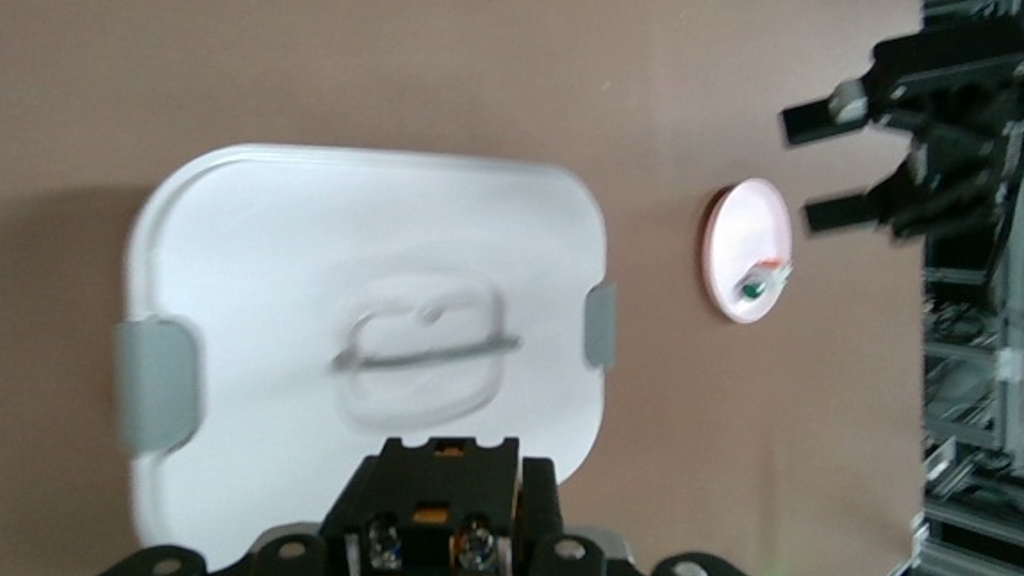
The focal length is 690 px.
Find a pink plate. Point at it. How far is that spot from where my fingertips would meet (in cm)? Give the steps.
Where the fingertips would meet: at (452, 518), depth ≈ 16.4 cm
Pink plate: at (748, 250), depth ≈ 90.2 cm
Ahead = object depth - fingertip depth = 90.2 - 16.4 = 73.8 cm
Right of the fingertips ≈ 33.9 cm
Down from the fingertips ≈ -7.1 cm
Distance = sqrt(ahead^2 + right^2 + down^2) = sqrt(73.8^2 + 33.9^2 + (-7.1)^2) = 81.5 cm
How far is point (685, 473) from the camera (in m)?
0.861
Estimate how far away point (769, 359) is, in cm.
97.2
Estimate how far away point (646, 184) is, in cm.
78.3
